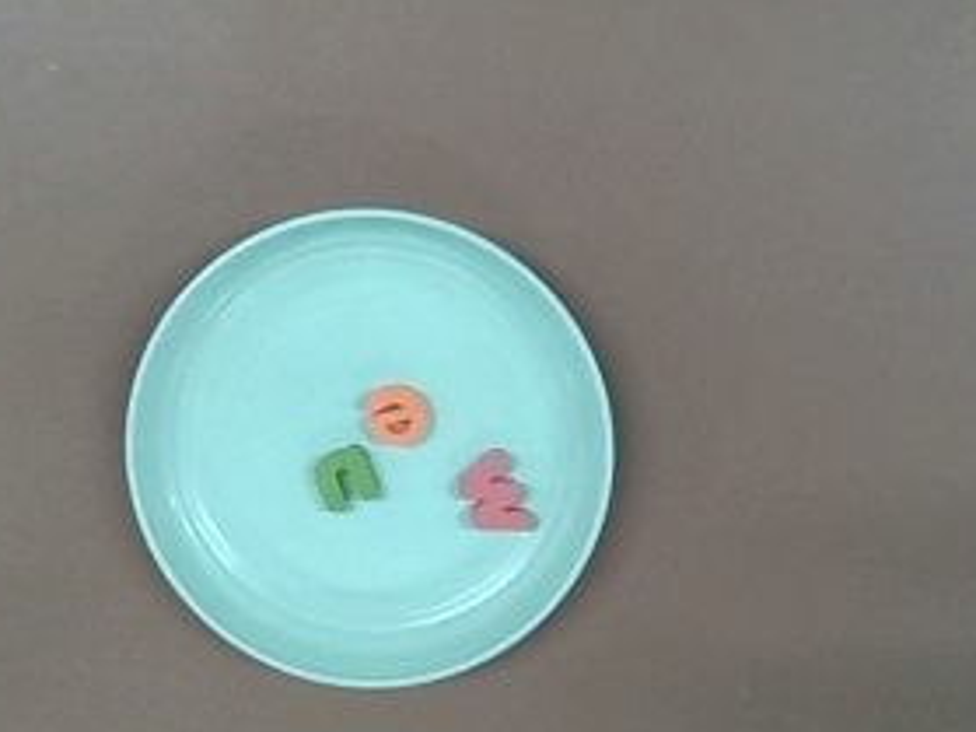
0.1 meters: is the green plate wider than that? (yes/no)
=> yes
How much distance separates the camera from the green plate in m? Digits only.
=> 0.565
